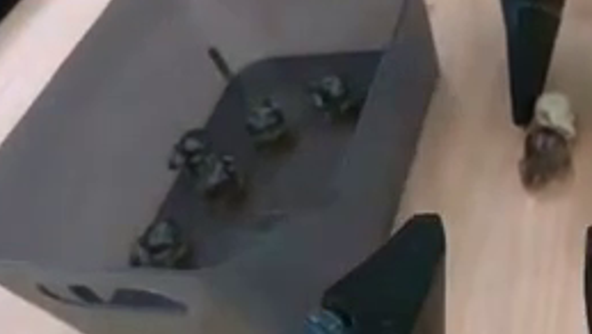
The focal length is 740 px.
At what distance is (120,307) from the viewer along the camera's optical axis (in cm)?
27.3

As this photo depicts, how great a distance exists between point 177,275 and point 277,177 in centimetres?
12.8

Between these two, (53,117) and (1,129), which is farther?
(1,129)

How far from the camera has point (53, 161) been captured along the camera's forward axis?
0.33 metres

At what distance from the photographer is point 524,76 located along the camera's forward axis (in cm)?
30.2

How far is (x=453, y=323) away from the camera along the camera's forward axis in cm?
27.0

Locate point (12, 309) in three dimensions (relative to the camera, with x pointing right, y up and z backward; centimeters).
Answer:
(-12.8, -6.5, -37.5)

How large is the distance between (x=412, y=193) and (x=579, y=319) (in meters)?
0.10

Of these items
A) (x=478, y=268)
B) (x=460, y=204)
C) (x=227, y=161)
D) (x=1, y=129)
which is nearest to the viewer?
(x=478, y=268)

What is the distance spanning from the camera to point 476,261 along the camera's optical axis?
283 mm

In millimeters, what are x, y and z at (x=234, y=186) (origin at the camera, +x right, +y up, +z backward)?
(-27, -9, -358)

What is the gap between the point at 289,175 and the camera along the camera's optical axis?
35.5 cm

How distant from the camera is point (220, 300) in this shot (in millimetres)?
244

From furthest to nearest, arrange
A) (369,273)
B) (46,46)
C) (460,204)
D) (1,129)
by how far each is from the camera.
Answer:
(46,46), (1,129), (460,204), (369,273)

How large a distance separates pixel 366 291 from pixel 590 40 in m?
0.30

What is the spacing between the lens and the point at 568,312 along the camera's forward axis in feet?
0.83

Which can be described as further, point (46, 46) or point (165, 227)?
point (46, 46)

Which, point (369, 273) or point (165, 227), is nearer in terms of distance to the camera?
point (369, 273)

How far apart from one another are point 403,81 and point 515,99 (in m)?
0.05

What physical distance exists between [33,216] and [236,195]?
0.09 meters

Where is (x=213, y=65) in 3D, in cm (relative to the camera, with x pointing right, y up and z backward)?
(-4.2, 5.5, -41.2)

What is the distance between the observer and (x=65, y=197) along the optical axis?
0.33m

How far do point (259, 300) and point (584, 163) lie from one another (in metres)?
0.14
